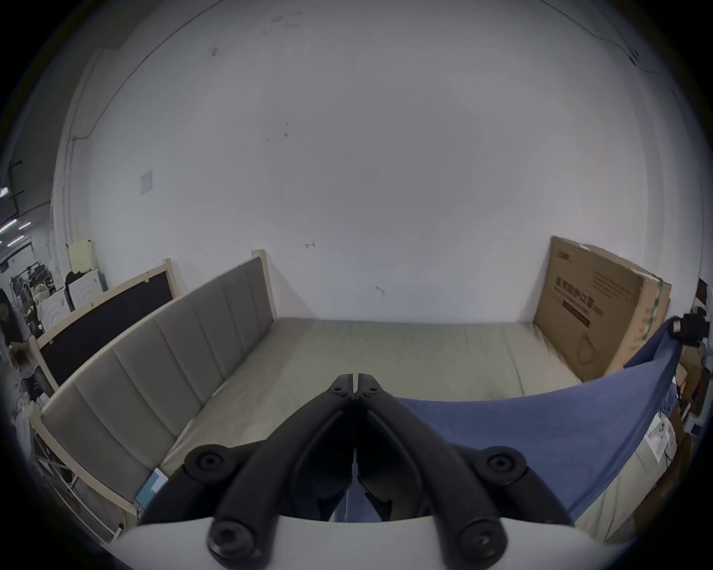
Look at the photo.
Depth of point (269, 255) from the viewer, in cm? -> about 103.1 cm
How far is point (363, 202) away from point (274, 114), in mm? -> about 643 mm
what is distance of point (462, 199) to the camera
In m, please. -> about 0.803 m
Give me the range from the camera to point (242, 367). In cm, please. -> about 74.8 cm
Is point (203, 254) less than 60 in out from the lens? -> yes
